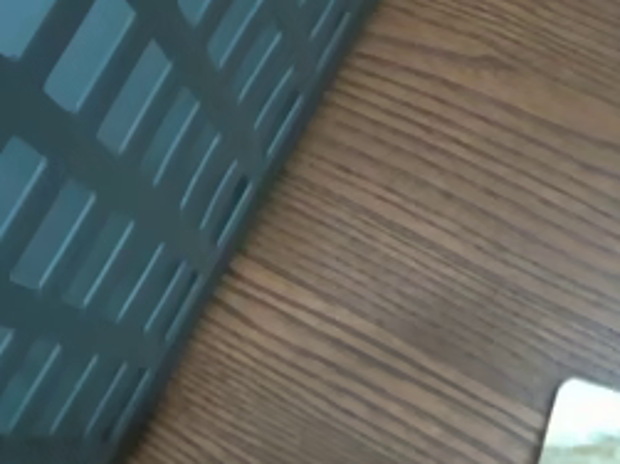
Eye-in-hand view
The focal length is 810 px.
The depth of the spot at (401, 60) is 33.9 centimetres.
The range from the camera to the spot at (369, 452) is 29.4 centimetres.
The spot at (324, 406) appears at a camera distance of 30.3 centimetres.
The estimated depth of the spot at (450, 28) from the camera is 33.8 centimetres.
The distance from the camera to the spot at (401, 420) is 29.4 centimetres.
